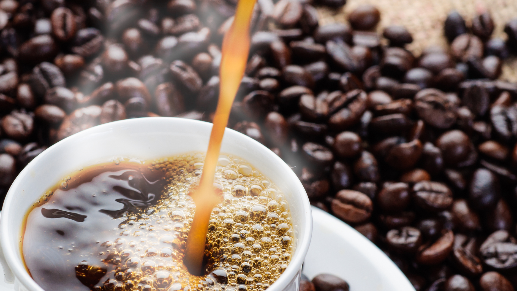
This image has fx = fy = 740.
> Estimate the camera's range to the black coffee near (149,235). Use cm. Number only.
21.7
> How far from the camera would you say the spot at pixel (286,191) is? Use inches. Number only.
8.6
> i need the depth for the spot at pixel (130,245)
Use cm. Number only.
21.1
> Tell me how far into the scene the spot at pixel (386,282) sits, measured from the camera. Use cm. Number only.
26.0
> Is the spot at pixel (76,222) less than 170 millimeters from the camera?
No
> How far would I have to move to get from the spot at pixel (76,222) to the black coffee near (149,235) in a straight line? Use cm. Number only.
2.1
